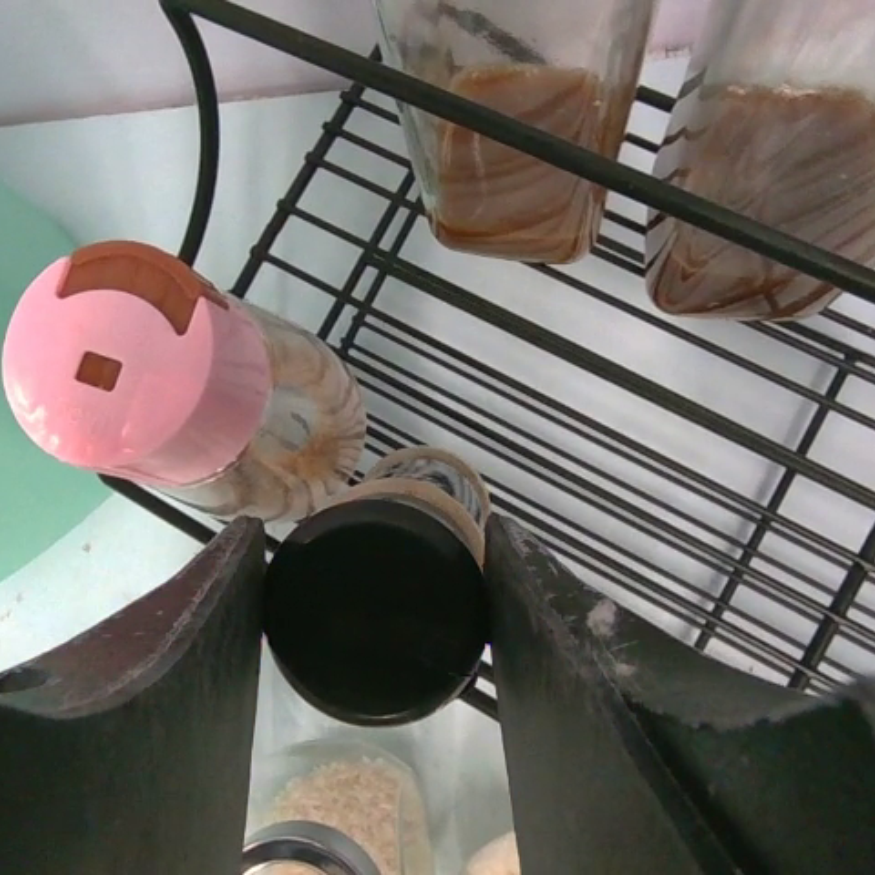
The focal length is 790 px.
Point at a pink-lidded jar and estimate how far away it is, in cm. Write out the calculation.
Position in the image: (179, 392)
Endpoints: (150, 485), (219, 292)
Apparent size = √((219 - 150)² + (485 - 292)²) = 205 px
True size ≈ 4.3 cm
Distance = focal length × true size / apparent size = 790 × 4.3 / 205 = 16.6 cm
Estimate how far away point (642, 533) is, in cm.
37.0
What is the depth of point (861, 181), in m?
0.16
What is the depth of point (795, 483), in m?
0.36
